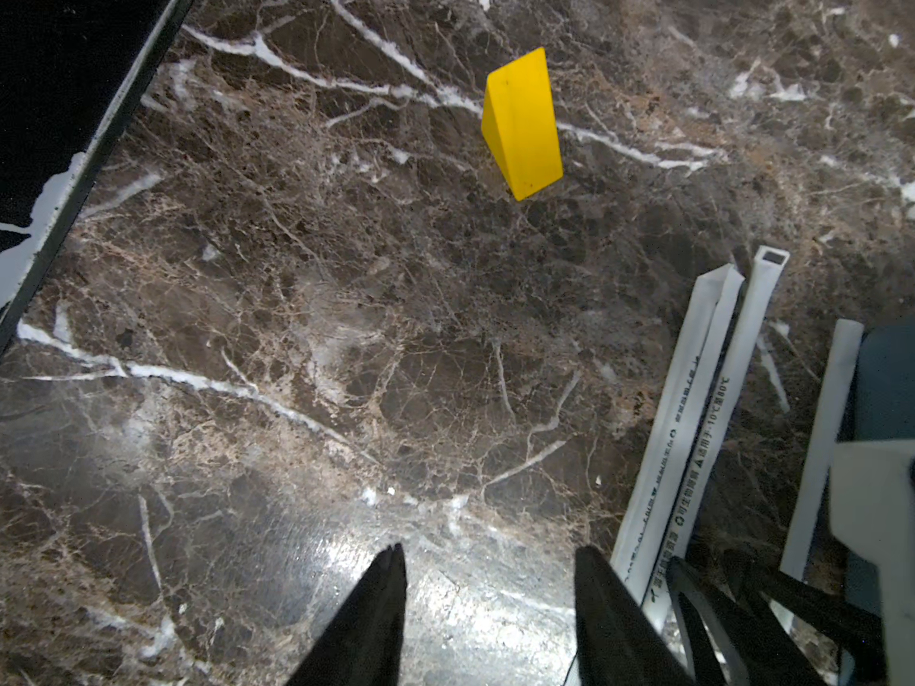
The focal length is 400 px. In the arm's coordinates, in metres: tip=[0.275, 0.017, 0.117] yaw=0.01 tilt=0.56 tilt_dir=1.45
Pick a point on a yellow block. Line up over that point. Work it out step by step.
Yellow block: at (520, 134)
Where the gripper would land: (465, 466)
Error right in the picture ≈ 0.026 m
Error up in the picture ≈ 0.149 m
Picture right, in the arm's axes = (cos(yaw), sin(yaw)) = (cos(0.01), sin(0.01)) = (1.000, 0.010)
Picture up, in the arm's axes = (-sin(yaw), cos(yaw)) = (-0.010, 1.000)
Move = error right × picture right + error up × picture up = 0.026 × (1.000, 0.010) + 0.149 × (-0.010, 1.000) = (0.025, 0.149) m
Goal = tip + move = (0.275, 0.017) + (0.025, 0.149) = (0.300, 0.166) m
Distance to move = √(0.025² + 0.149²) = 0.151 m
Lined up to begin with (within 0.02 m)? 0.151 ≥ 0.02, so no
